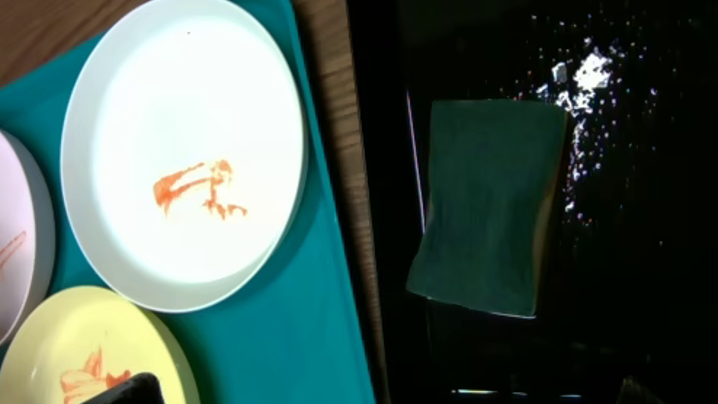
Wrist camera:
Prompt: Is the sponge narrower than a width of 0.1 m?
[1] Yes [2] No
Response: 1

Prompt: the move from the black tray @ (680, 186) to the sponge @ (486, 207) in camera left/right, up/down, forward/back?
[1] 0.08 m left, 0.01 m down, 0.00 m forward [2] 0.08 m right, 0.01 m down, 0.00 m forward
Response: 1

